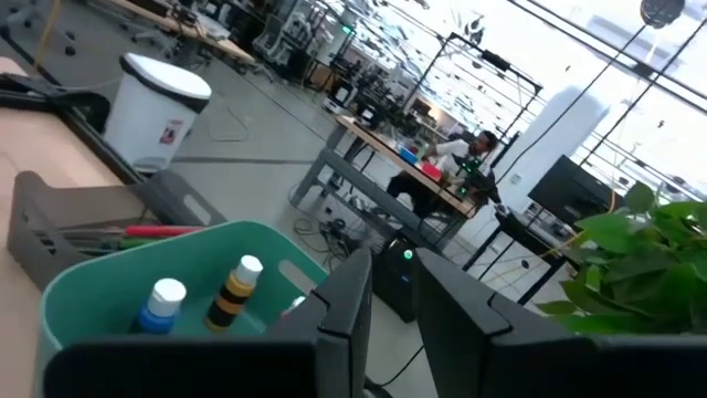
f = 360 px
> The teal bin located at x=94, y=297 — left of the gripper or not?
yes
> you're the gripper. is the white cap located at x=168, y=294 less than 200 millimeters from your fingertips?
no
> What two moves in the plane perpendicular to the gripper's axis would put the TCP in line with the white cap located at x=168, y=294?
175 millimeters to the left; 129 millimeters down
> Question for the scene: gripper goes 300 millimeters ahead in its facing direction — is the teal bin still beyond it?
no
